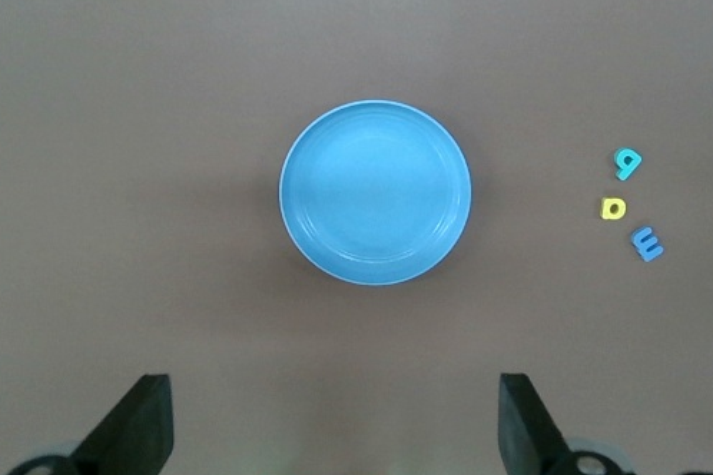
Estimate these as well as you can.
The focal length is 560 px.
how far left-right is the blue plate at (375, 176) relative to the hand
Right by 13 millimeters.
Looking at the wrist feed, should the fingers be moved up or down to point at the blue plate at (375, 176)?
Up.
How far forward must the end effector still travel before its fingertips draw even with the blue plate at (375, 176)?
430 millimeters.
